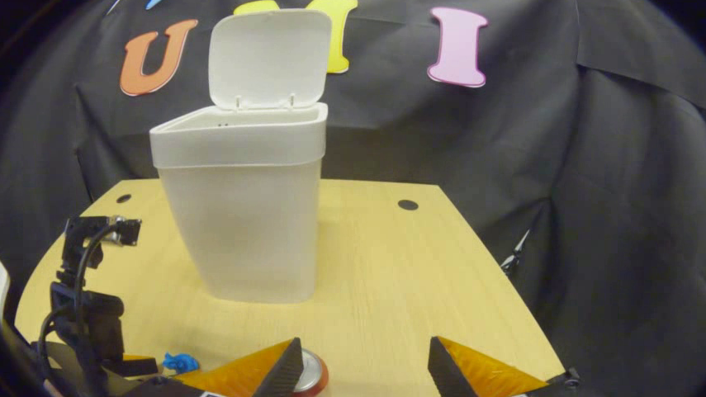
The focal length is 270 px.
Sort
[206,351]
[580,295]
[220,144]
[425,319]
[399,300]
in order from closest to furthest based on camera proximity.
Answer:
1. [220,144]
2. [206,351]
3. [425,319]
4. [399,300]
5. [580,295]

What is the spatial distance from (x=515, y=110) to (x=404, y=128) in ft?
1.147

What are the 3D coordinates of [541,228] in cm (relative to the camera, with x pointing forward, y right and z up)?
(74.0, 65.5, -9.6)

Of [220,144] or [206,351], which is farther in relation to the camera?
[206,351]

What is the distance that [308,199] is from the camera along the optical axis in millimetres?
289

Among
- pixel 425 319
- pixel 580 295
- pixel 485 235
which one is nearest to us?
pixel 425 319

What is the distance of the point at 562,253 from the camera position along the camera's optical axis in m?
0.636

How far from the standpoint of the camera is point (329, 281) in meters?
0.413

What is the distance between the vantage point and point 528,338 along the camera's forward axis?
29.4 centimetres

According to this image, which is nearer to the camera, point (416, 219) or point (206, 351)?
point (206, 351)

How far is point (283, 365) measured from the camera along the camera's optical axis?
0.100 meters

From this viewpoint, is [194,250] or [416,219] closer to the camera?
[194,250]

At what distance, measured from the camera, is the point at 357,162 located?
0.751 meters

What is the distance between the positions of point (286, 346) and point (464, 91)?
0.747 metres

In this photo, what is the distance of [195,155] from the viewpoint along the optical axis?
0.742ft

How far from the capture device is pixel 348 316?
0.348 m

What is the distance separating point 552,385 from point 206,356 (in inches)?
14.65

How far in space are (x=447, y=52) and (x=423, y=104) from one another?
0.624ft

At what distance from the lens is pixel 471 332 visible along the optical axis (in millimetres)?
320

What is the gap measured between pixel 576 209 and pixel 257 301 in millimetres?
867

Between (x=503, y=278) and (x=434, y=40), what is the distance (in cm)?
68.2

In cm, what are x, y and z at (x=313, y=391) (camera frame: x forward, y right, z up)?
(16.2, -3.7, -18.2)

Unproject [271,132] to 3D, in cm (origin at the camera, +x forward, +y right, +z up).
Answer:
(22.9, -7.5, 7.1)
